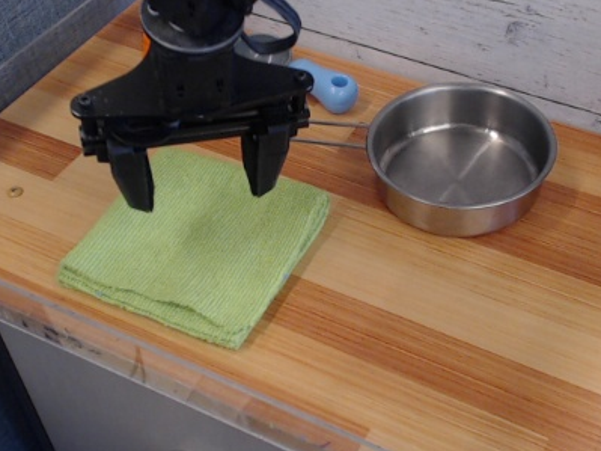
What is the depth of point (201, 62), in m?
0.363
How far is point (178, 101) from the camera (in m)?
0.377
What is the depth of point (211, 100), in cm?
38.3
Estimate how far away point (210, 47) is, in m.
0.346
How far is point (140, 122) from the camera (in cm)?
40.1
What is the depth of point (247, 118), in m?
0.410
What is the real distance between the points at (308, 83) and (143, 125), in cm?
7.4
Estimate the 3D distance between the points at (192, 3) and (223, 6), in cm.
1.4
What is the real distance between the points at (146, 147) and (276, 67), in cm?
6.7
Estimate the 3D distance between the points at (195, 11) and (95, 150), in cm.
9.2
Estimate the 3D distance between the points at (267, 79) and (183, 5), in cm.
7.0
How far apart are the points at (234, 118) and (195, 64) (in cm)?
5.0
